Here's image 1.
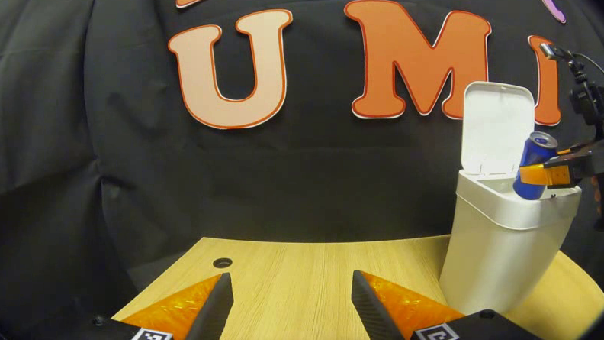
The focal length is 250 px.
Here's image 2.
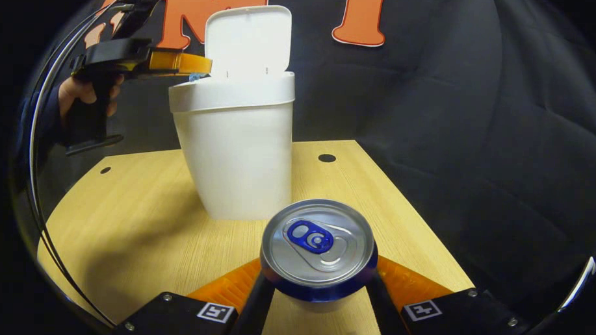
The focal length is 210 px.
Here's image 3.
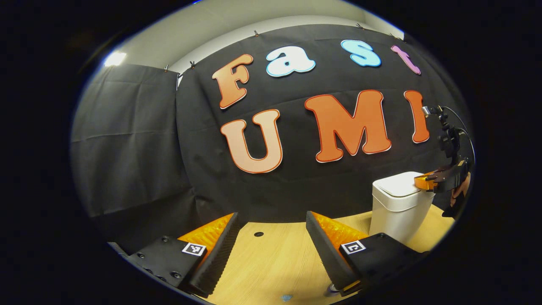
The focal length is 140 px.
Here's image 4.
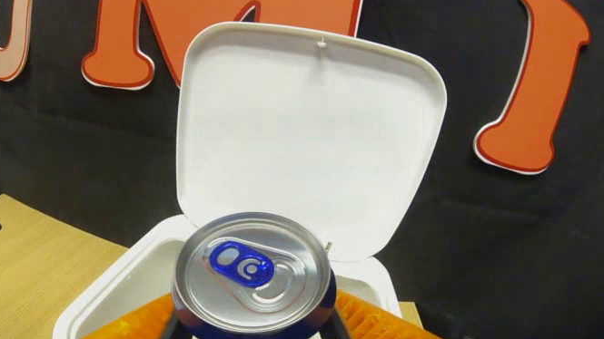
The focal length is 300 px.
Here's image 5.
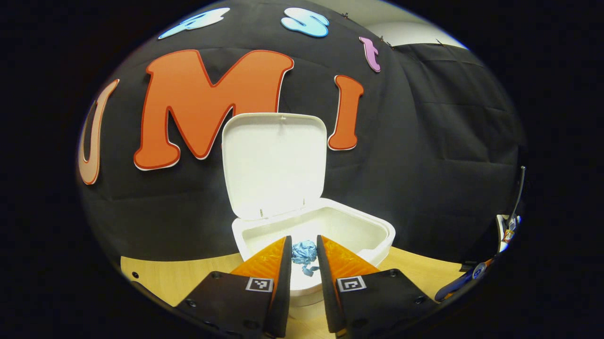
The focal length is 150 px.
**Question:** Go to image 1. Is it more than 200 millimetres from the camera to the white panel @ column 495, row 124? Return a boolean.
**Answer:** true

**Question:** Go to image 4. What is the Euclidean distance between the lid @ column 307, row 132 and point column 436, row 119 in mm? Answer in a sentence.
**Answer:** The distance of the lid @ column 307, row 132 from point column 436, row 119 is about 90 millimetres.

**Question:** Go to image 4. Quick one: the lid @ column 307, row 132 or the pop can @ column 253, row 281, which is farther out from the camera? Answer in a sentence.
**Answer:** Depth comparison of the pop can @ column 253, row 281 and the lid @ column 307, row 132: the farther is the lid.

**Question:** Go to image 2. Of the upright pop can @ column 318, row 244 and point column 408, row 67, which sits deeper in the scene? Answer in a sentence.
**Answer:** Of the upright pop can @ column 318, row 244 and point column 408, row 67, the one sitting further away is point column 408, row 67.

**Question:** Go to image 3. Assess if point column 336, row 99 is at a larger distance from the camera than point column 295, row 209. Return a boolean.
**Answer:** false

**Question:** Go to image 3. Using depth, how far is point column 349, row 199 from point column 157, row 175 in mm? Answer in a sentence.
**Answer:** The real-world distance between point column 349, row 199 and point column 157, row 175 is approximately 952 millimetres.

